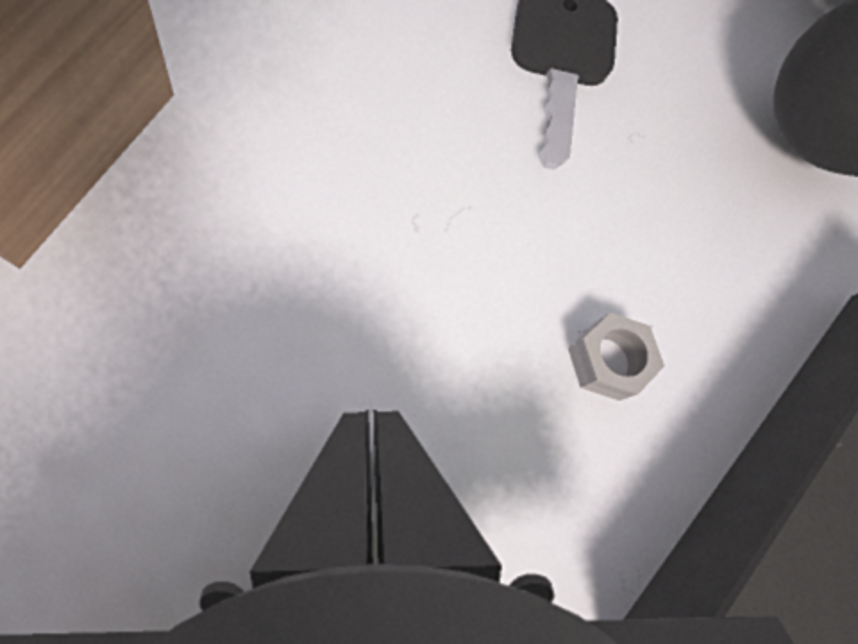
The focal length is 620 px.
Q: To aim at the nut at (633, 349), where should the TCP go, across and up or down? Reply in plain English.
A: 2.3 inches right and 0.3 inches up, then it's aligned.
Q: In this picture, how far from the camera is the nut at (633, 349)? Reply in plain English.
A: 5.5 inches.
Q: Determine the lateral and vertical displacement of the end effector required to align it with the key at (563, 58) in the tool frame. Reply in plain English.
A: Needs 2.0 inches right and 2.4 inches up to point at the key at (563, 58).
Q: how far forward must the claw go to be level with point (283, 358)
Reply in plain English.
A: 0.6 inches in the pointing direction.
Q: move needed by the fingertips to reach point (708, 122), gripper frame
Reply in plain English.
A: Roughly 3.6 inches right, 1.8 inches up and 2.9 inches forward.
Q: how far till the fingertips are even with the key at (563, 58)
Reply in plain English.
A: Still 3.1 inches.
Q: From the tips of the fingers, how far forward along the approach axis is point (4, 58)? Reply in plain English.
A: That'd be 0.4 inches.
